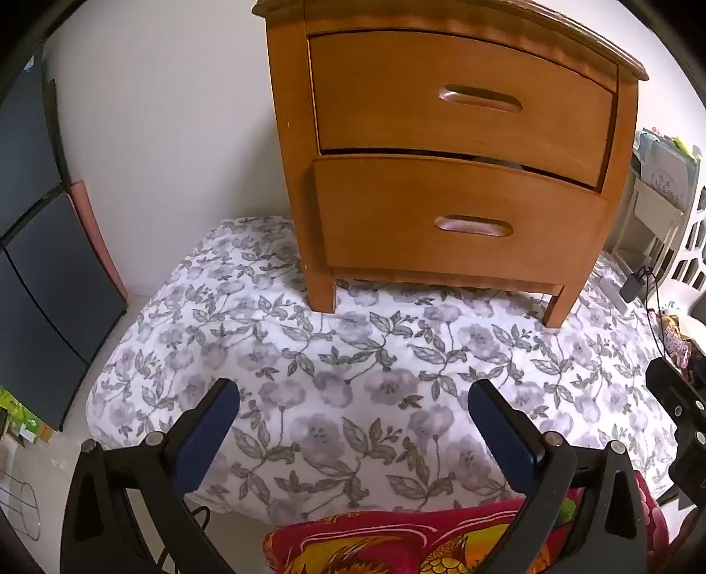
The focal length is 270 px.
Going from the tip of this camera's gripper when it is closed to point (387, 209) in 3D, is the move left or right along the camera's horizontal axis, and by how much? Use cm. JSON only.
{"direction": "right", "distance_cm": 4.3}

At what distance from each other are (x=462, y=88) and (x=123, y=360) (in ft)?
2.37

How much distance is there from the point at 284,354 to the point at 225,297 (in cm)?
21.2

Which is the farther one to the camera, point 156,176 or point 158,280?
point 158,280

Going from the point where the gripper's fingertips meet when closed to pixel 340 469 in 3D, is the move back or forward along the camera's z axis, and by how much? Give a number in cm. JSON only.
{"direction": "forward", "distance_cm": 15.6}

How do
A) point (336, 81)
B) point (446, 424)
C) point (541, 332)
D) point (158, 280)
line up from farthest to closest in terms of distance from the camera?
point (158, 280) > point (541, 332) > point (446, 424) > point (336, 81)

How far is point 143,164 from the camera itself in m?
0.69

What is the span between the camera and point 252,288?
1.742 ft

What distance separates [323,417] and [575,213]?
0.44 meters

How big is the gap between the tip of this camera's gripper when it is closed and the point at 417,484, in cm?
23.6

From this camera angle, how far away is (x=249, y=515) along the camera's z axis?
0.24 metres

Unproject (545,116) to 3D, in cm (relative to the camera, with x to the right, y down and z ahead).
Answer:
(22.7, -22.1, 19.7)

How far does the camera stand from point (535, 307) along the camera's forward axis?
44.6 cm

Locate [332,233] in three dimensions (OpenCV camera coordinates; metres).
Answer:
(-0.025, -0.091, 0.340)

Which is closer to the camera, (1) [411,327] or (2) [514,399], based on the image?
(2) [514,399]

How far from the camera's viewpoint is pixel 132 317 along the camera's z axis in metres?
1.12

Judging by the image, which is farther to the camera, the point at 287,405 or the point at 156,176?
the point at 156,176

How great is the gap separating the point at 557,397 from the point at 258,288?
580mm

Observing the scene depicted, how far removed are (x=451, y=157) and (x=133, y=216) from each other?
1.26 metres

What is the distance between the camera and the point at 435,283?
0.40m

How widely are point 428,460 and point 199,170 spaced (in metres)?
0.96

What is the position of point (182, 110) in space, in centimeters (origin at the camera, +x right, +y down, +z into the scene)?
(-52.1, -59.9, 55.0)

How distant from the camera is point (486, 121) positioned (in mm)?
228

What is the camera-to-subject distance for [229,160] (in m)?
0.67

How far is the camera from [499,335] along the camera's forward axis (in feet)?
1.34

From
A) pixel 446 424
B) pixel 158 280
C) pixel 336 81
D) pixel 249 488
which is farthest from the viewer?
pixel 158 280

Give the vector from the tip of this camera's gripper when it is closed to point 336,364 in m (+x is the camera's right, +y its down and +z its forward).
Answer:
(-0.023, 0.053, 0.266)
